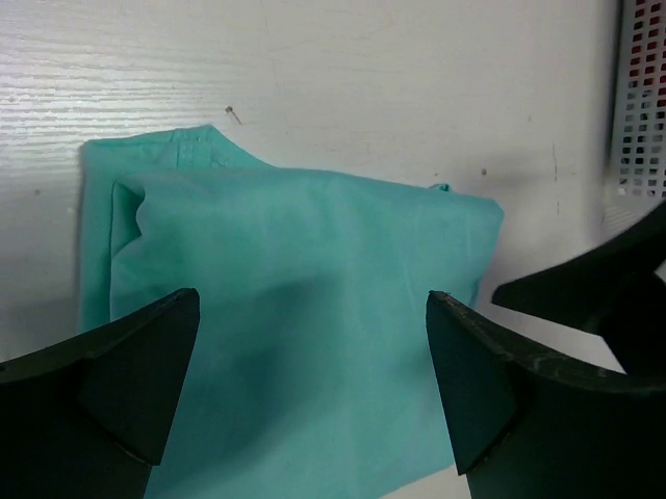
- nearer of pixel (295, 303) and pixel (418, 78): pixel (295, 303)
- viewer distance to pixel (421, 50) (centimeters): 25.6
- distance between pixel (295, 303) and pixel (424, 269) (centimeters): 9.5
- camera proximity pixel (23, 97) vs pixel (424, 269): pixel (23, 97)
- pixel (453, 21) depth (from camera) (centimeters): 26.8
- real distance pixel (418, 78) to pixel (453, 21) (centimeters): 5.0
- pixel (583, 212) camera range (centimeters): 41.9
